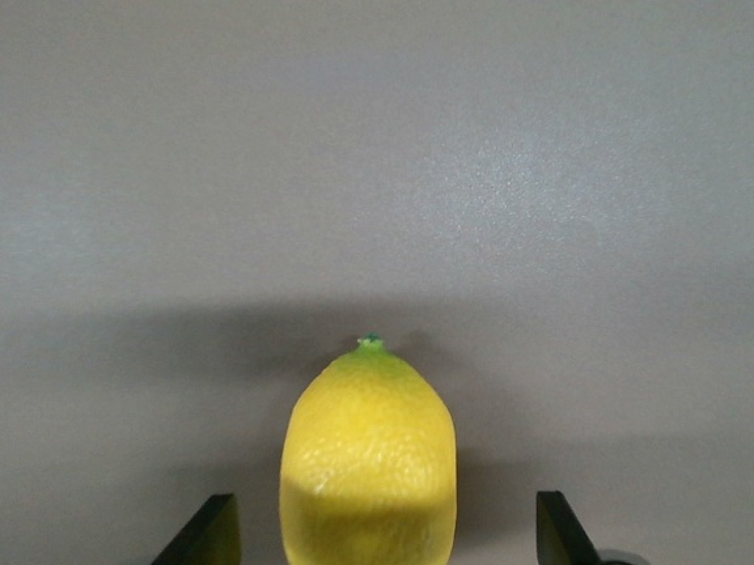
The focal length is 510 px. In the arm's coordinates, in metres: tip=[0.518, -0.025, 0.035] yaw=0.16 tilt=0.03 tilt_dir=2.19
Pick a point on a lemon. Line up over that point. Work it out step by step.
Lemon: pixel (369, 483)
Spot straight below the gripper: (388, 500)
Error right in the picture: about -0.004 m
Error up in the picture: about 0.012 m
Picture right, in the arm's axes = (cos(yaw), sin(yaw)) = (cos(0.16), sin(0.16)) = (0.987, 0.159)
Picture up, in the arm's axes = (-sin(yaw), cos(yaw)) = (-0.159, 0.987)
Move = error right * picture right + error up * picture up = -0.004 * (0.987, 0.159) + 0.012 * (-0.159, 0.987) = (-0.006, 0.011) m
Goal = tip + move = (0.518, -0.025) + (-0.006, 0.011) = (0.512, -0.014) m
Length of the move = sqrt((-0.006)^2 + 0.011^2) = 0.013 m
Lined up before moving (within 0.02 m)? 0.013 < 0.02, so yes
